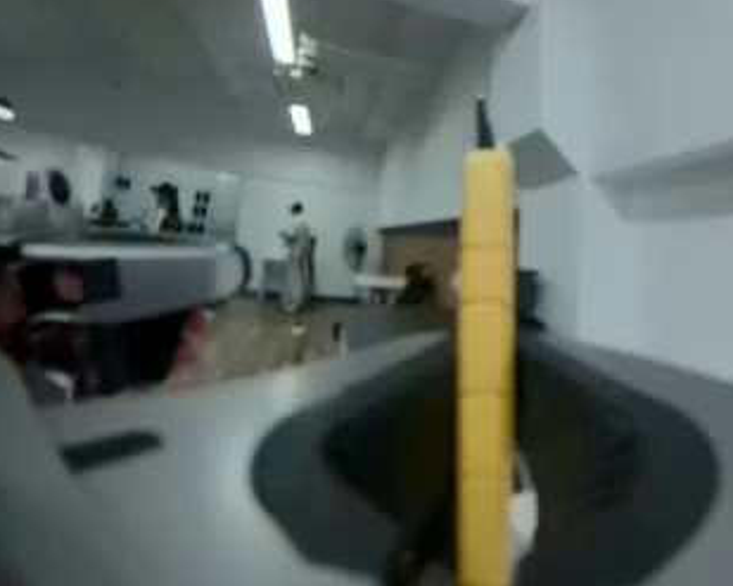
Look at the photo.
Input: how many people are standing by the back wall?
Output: One person is standing there.
Input: From where the camera is, is the surface at <425, 285> the more distant one compared to the spot @ <485, 371>? True or false?
Output: true
Input: Camera-to-surface at <271, 352> range?
Output: 422 cm
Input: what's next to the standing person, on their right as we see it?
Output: A round fan on a stand is to the right of the person.
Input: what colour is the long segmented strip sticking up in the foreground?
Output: It's yellow.
